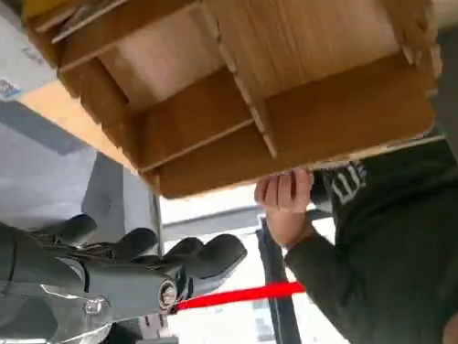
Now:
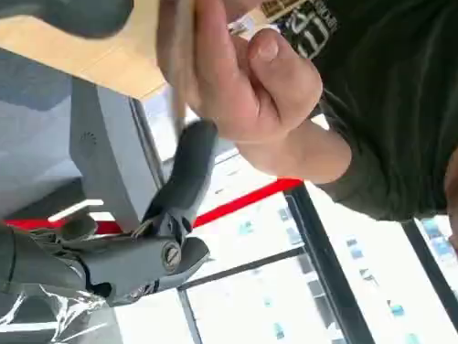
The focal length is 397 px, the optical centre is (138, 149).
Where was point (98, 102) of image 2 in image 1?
[122, 168]
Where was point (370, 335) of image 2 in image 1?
out of view
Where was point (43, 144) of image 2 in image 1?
[49, 183]
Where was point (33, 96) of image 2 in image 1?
[57, 139]
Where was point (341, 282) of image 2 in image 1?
out of view
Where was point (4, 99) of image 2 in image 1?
[29, 135]
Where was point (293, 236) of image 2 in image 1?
[267, 335]
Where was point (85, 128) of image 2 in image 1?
[103, 189]
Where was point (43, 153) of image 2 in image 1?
[46, 191]
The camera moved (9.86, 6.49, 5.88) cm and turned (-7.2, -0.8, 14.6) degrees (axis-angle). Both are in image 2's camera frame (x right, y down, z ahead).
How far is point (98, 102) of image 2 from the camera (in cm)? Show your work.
Match in image 1: (122, 168)
Lens distortion: small
Corrected for the turn = (122, 168) rotated by (7.2, 0.8, -14.6) degrees = (126, 121)
Disparity in x = 126 - 98 = 28 px
Pixels from centre = 126 - 138 = -12 px
Depth = (focal length * move right - pixels from centre * move ahead) / disparity = (397 * 9.86 - (-12) * 5.88) / 28 = (3914.42 - (-70.56)) / 28 = 3984.98 / 28 = 142.3 cm
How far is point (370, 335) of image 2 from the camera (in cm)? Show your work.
Match in image 1: out of view, so can't triangulate
Depth: about 269.0 cm
